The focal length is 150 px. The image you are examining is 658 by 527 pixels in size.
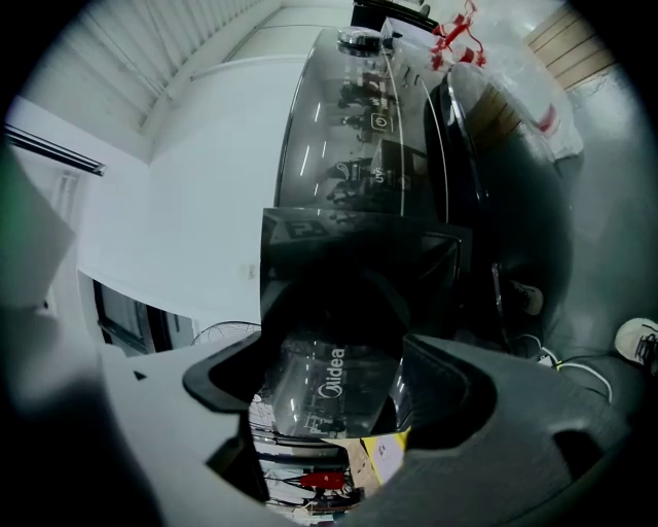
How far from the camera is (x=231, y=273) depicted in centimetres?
87.0

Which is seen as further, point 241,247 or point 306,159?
point 241,247

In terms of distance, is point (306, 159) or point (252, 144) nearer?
point (306, 159)

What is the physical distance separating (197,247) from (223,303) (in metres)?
0.404

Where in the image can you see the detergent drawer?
(339,383)

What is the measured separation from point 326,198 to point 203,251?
1.110 metres

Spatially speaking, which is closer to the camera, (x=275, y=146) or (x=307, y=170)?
(x=307, y=170)

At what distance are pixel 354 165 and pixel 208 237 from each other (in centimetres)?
109.5

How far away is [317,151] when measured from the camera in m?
0.097

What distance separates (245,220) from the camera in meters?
0.865

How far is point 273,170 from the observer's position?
868 mm

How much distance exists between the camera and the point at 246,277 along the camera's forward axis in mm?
882

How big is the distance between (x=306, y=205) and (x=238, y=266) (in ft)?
3.131

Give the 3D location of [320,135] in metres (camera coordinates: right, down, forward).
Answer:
(-0.007, -0.093, 0.097)

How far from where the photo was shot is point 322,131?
3.80 inches

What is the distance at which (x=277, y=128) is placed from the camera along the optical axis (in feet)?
2.806

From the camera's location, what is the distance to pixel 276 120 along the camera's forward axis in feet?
2.795

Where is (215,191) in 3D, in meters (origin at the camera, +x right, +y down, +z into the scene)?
(-0.752, -0.448, 0.831)
